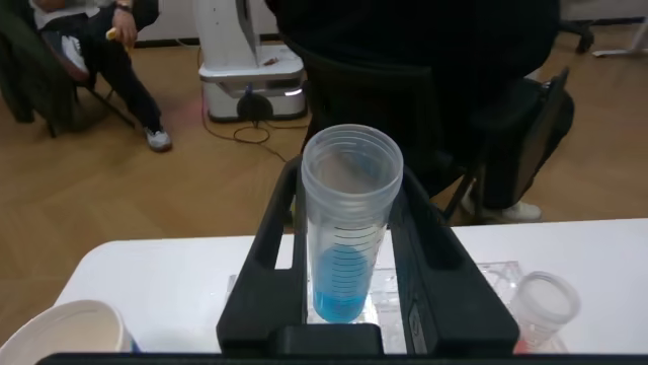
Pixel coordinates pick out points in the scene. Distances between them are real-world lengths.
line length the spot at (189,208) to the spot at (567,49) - 119.3 inches
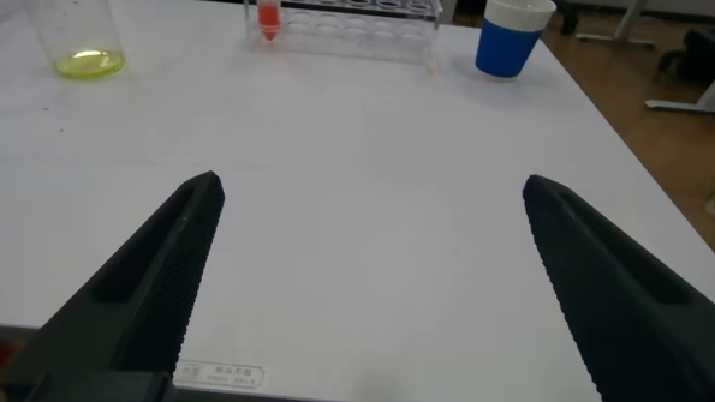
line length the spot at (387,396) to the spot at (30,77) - 18.9 inches
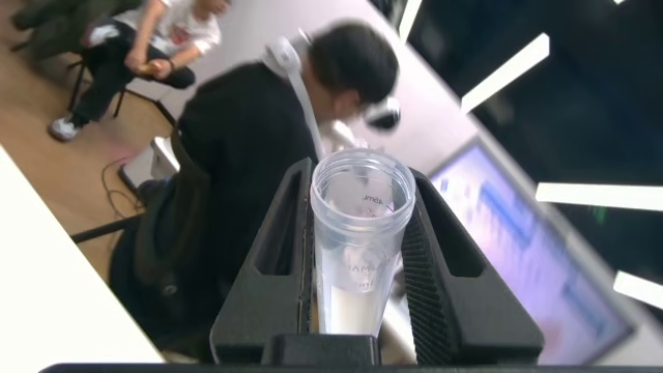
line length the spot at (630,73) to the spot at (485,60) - 55.1 inches
